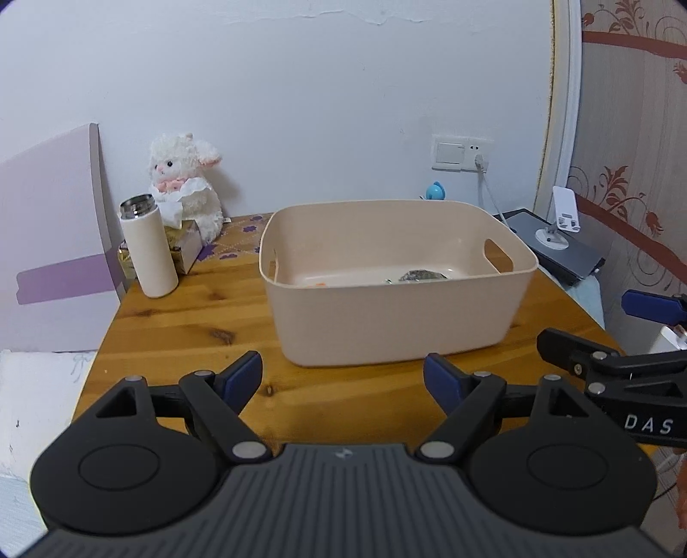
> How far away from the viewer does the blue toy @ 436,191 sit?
About 69.4 cm
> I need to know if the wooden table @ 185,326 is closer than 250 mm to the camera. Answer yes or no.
No
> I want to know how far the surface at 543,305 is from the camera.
About 43.1 cm
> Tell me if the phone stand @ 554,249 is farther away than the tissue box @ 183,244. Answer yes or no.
Yes
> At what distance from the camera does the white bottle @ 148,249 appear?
About 40.0 cm
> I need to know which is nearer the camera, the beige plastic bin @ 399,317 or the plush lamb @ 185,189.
The beige plastic bin
